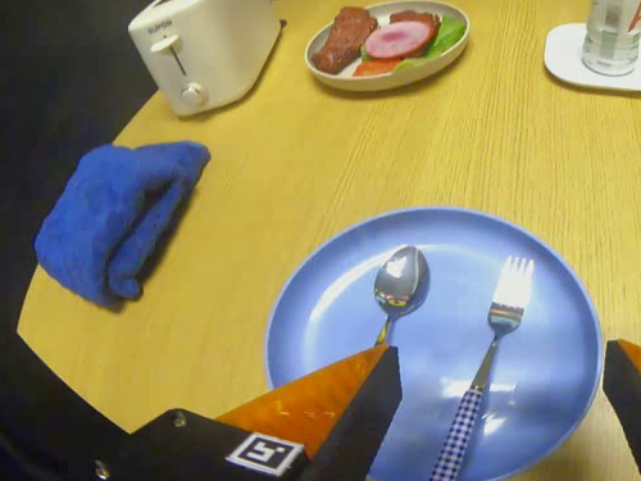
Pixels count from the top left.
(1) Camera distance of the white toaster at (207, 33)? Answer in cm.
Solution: It's roughly 39.3cm from the lens.
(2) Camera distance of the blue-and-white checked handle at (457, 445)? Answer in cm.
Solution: It's roughly 18.1cm from the lens.
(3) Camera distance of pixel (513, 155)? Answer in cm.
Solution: It's roughly 29.9cm from the lens.
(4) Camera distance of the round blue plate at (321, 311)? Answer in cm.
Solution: It's roughly 27.3cm from the lens.
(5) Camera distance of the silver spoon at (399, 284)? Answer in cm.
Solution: It's roughly 26.0cm from the lens.
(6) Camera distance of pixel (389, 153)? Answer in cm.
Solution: It's roughly 35.1cm from the lens.
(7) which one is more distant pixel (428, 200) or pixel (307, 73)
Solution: Pixel (307, 73) is further.
